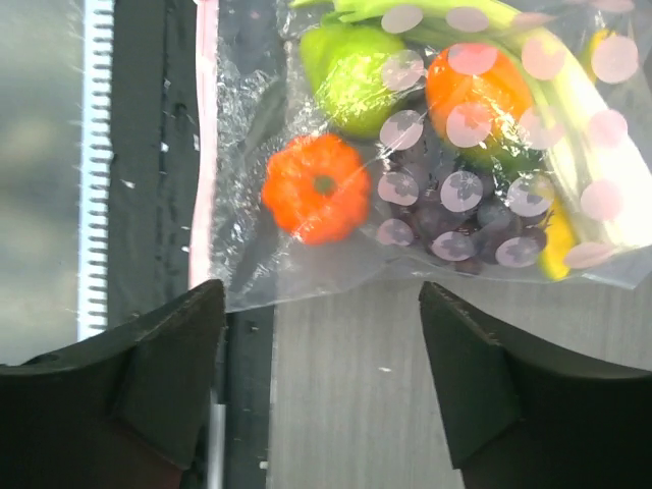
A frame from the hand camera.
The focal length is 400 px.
Given 70 cm, is the bag located at [251, 111] nearer the camera than that?
Answer:
Yes
what depth is the surface at [138, 356] at
Reply in plain English.
Answer:
The surface at [138, 356] sits 8.3 cm from the camera.
how far the zipper located at [206, 143] from the bag located at [251, 111]
Reply in plain English.
Answer:
Going straight from the zipper located at [206, 143] to the bag located at [251, 111] covers 4.5 cm.
If I drew a straight line from the surface at [334, 342] to the surface at [472, 327], how long would it be? Reply in plain English.
Answer:
The surface at [334, 342] and the surface at [472, 327] sit about 25.3 cm from each other.
